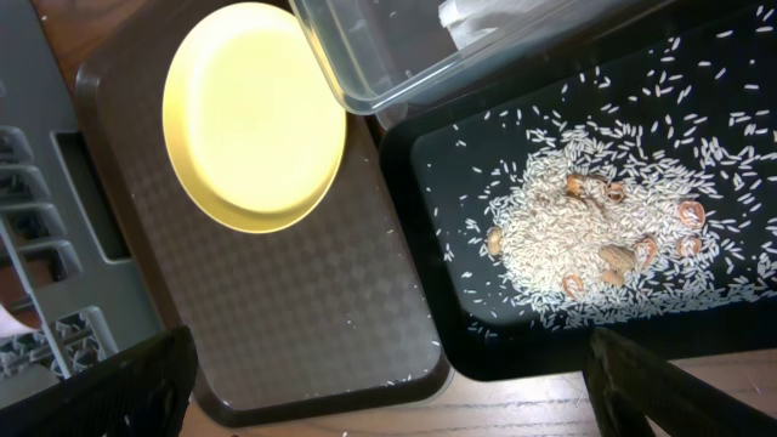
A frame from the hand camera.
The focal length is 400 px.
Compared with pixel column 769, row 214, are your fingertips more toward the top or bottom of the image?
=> bottom
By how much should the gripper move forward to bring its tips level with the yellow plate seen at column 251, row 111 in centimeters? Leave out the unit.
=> 27.5
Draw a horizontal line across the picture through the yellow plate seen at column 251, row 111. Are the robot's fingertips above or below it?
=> below
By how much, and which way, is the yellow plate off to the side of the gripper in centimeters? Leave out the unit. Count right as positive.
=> -11.7
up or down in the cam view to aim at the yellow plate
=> up
